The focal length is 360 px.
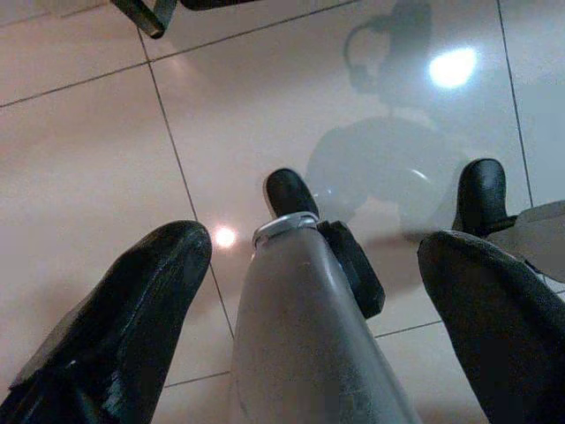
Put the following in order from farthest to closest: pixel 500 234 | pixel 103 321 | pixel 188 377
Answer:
pixel 188 377 > pixel 500 234 > pixel 103 321

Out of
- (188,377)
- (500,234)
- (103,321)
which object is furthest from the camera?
(188,377)

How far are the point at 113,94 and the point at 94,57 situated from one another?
0.060 meters

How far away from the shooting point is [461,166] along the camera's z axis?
22.75 inches

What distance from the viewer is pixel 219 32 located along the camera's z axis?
0.554 meters

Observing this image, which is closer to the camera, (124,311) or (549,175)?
(124,311)

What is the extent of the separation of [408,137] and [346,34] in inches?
7.37

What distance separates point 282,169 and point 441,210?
0.273 metres

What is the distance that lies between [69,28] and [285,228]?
1.728 feet

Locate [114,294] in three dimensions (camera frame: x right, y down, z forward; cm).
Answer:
(-3.2, 1.5, 6.6)

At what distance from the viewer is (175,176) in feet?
1.952

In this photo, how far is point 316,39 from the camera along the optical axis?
0.553 meters

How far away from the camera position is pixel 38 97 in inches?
22.53

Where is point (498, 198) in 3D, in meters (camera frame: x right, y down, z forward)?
(0.352, -0.021, 0.585)

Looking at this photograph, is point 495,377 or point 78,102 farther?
point 78,102

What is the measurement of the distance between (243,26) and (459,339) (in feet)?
1.881

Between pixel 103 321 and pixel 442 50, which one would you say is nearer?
pixel 103 321

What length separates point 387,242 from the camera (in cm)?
60.7

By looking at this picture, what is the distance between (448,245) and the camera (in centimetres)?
9.1

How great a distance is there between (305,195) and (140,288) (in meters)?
0.525

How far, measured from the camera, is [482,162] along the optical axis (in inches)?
23.14

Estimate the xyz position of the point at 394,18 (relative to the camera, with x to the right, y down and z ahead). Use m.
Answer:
(0.167, -0.295, 0.545)

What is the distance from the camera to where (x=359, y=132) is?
576 mm
